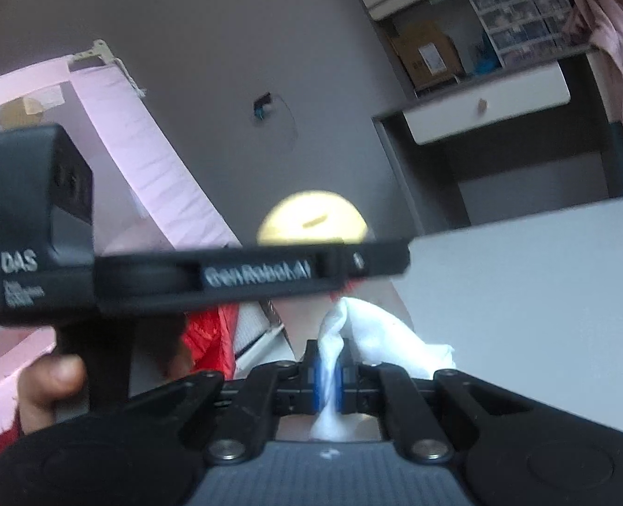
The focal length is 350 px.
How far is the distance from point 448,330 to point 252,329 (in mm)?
626

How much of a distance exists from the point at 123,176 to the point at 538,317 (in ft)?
2.382

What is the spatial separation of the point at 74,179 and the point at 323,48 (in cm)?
185.6

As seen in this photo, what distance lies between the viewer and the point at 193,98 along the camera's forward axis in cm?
230.4

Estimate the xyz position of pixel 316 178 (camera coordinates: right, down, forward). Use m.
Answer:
(0.030, -0.459, 2.090)

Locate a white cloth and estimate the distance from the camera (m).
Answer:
(379, 335), 0.129 m

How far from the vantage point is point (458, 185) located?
157.2 cm

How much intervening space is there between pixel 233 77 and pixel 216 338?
75.77 inches

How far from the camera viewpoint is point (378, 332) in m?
0.129

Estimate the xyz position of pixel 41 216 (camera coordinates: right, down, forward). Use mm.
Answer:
(-100, -15, 99)

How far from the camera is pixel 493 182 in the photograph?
1.452 meters

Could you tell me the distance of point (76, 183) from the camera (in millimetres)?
132

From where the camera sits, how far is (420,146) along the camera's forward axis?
1.322 m

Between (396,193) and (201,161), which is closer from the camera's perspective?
(396,193)

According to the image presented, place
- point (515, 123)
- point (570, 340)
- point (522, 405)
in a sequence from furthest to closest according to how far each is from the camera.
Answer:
point (515, 123), point (570, 340), point (522, 405)

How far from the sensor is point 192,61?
2138 mm

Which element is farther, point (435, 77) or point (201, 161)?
point (201, 161)

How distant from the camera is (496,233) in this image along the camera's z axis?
14.39 inches
